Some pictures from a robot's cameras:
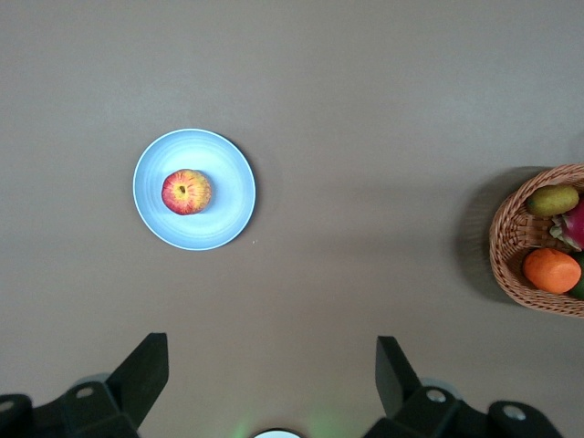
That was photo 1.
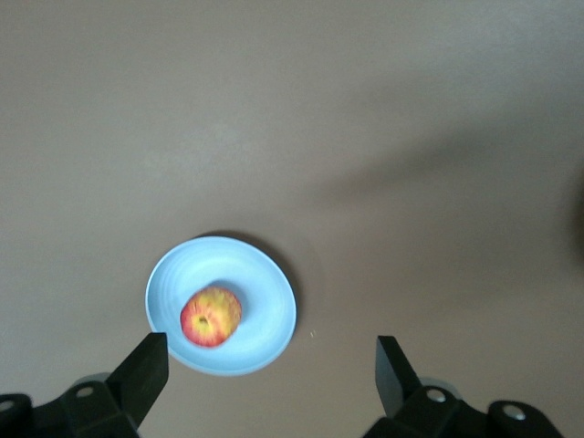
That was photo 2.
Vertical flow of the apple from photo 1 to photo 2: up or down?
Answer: Down
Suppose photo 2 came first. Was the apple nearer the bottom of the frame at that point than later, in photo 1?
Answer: Yes
